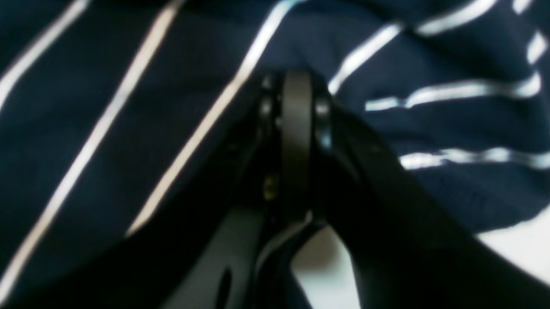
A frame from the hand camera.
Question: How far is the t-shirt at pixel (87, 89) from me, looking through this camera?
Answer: roughly 123 mm

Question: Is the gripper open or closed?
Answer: It looks closed.

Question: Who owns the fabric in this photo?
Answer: Can't tell from the photo.

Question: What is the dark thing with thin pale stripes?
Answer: It is a piece of crumpled fabric, possibly a garment.

